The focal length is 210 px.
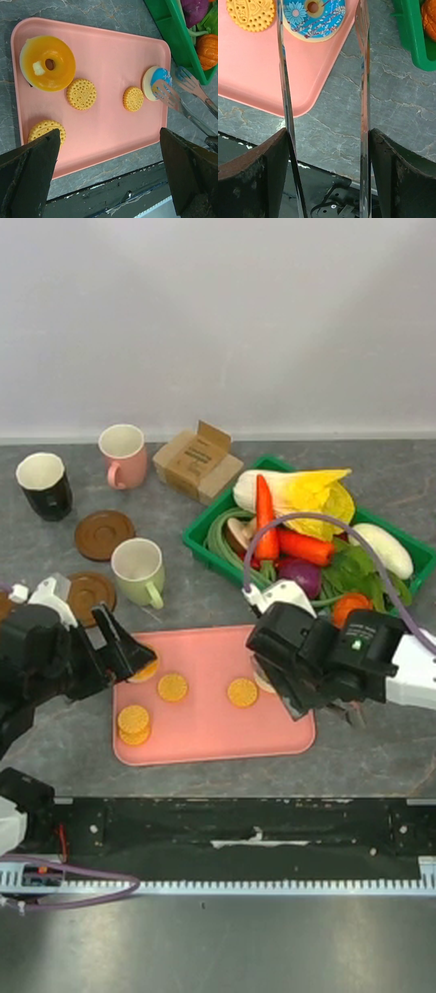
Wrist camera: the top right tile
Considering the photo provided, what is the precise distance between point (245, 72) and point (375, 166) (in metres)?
0.189

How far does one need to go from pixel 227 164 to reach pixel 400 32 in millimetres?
234

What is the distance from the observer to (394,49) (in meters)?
0.264

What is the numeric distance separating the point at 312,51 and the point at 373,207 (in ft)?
0.910

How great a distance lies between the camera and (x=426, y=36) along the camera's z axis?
22.9cm

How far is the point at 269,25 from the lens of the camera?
226mm

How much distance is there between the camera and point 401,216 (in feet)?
0.273

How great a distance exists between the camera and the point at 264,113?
0.273 meters

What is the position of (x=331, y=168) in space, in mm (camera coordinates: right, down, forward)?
(8, 94, 327)

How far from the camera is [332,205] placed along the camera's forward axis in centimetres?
34.8

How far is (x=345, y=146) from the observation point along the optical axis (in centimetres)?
31.3

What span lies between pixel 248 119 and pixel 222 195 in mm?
229

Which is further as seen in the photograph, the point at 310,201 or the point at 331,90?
the point at 310,201

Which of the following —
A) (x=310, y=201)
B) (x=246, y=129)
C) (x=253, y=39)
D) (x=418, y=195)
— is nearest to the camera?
(x=418, y=195)

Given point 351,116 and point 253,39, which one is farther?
point 351,116

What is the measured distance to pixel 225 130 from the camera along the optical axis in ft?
0.900

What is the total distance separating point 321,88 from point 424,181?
0.661 feet

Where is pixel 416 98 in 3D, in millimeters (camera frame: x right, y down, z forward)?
(131, -16, 298)

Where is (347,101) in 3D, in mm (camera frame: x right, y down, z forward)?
(28, -10, 284)

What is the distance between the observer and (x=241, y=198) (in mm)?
69

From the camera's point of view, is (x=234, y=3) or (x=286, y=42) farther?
(x=286, y=42)

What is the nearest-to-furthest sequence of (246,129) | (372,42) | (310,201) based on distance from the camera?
(372,42) → (246,129) → (310,201)
